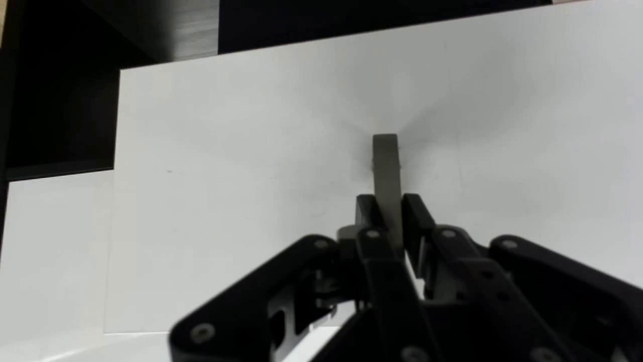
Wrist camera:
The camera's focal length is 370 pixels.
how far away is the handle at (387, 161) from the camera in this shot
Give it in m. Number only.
0.176
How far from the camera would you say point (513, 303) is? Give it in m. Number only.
0.087
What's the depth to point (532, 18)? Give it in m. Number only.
0.224
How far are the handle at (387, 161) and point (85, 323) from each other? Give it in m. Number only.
0.461
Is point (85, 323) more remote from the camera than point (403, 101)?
Yes
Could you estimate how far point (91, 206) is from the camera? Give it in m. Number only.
0.477
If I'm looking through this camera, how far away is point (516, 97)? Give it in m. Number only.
0.214
